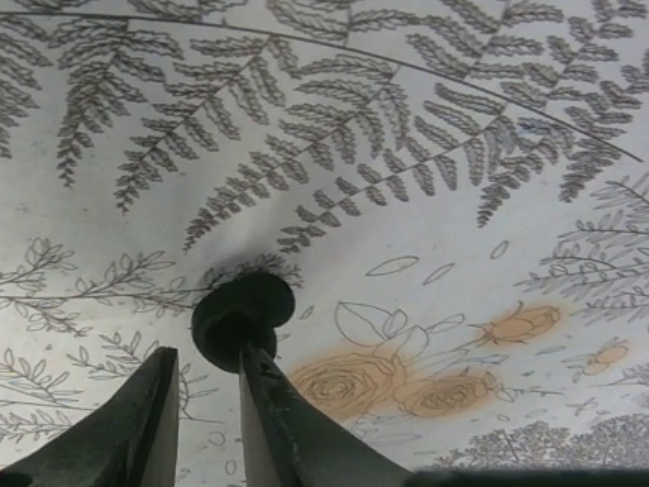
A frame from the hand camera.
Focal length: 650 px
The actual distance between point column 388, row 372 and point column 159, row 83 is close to 12 cm.
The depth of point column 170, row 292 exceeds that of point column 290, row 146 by 2 cm.
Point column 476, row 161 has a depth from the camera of 14 cm.
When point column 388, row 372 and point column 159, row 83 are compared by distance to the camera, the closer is point column 159, row 83.
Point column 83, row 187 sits 12 cm from the camera.
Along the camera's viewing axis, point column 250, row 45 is 11 cm out.
